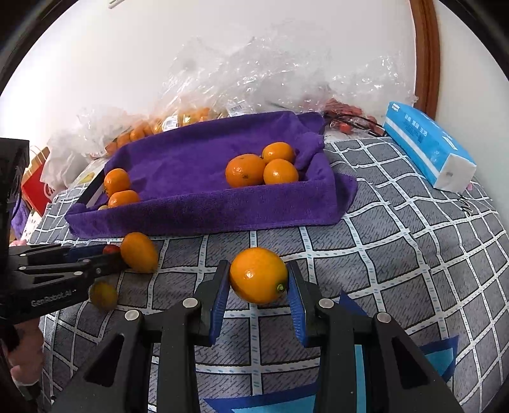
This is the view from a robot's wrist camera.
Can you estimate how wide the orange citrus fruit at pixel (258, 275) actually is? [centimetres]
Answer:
My estimate is 3.2 centimetres.
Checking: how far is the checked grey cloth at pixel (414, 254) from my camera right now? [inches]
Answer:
4.4 inches from the camera.
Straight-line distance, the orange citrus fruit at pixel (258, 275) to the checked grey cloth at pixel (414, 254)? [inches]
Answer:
It comes to 4.7 inches.
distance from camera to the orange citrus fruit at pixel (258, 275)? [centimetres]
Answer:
It's roughly 9.8 centimetres from the lens.
